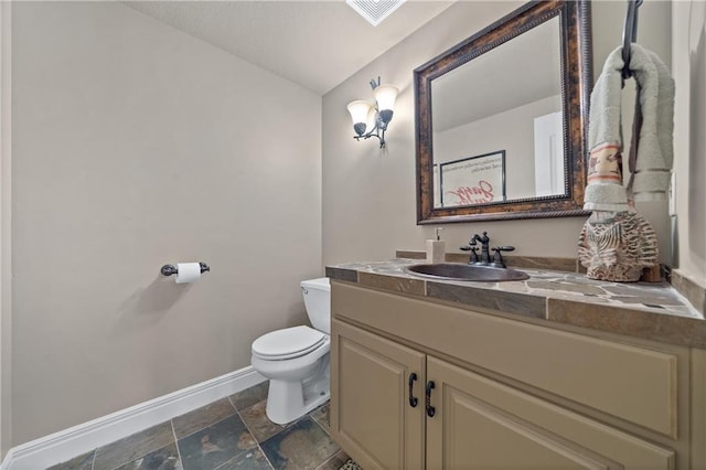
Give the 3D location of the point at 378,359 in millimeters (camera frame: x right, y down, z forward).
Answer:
(98, 469, 992)

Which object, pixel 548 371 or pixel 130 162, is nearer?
pixel 548 371

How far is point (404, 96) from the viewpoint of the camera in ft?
5.39

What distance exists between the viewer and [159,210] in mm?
1509

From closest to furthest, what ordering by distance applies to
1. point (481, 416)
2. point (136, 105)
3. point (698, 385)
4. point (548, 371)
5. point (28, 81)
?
point (698, 385)
point (548, 371)
point (481, 416)
point (28, 81)
point (136, 105)

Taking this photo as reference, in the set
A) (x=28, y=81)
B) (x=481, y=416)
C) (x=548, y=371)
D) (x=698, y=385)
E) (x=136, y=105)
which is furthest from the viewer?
(x=136, y=105)

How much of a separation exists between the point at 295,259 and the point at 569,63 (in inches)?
75.0

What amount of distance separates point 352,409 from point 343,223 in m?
1.27

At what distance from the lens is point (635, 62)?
695 mm

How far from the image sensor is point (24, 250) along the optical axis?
117 centimetres

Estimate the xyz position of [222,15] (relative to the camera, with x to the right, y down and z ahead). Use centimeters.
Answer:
(-73, -123, 147)

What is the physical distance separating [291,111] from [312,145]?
29 cm

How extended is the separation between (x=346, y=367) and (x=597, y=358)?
33.5 inches

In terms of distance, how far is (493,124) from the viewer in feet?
4.22

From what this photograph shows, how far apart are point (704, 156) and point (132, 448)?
233 centimetres

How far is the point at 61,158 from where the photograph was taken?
1243 mm

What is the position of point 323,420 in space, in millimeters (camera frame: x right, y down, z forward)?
(-165, 1046, 1479)

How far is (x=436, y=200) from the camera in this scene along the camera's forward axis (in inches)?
58.9

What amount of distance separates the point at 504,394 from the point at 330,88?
2247 millimetres

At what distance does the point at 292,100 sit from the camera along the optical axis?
2072 mm

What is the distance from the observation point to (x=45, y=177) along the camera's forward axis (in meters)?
1.21

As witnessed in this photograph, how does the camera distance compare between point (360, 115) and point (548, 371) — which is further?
point (360, 115)

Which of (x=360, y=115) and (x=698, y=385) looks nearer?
(x=698, y=385)
